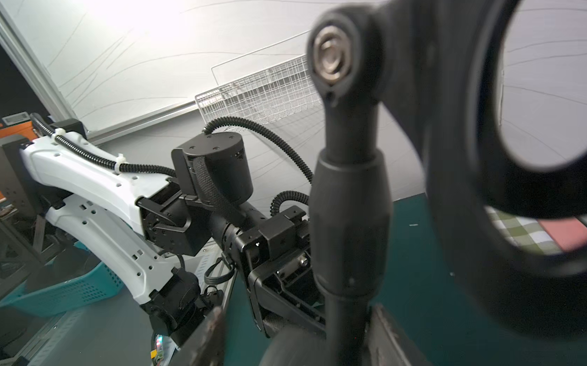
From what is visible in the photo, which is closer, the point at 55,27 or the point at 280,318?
the point at 280,318

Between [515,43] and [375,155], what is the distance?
0.672 metres

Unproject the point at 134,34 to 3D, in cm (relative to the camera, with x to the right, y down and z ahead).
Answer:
(-36.0, -31.3, 53.3)

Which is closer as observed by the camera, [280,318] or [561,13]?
[280,318]

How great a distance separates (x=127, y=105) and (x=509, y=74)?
2.961ft

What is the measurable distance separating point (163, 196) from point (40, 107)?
664mm

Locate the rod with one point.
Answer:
(349,217)

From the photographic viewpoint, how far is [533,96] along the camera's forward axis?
489 mm

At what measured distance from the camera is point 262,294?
181 mm

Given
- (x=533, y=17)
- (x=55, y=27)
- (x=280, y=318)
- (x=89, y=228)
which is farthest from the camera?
(x=55, y=27)

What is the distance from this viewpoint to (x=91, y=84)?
57.3 cm

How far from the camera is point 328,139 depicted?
0.216 ft

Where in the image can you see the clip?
[495,126]

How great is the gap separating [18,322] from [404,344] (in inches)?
45.37

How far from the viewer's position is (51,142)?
286 millimetres

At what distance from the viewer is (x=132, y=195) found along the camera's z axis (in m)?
0.264

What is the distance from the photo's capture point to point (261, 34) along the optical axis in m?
0.539

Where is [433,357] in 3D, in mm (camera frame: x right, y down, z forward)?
(205, 239, 343)

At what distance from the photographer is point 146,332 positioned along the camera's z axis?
0.537 m
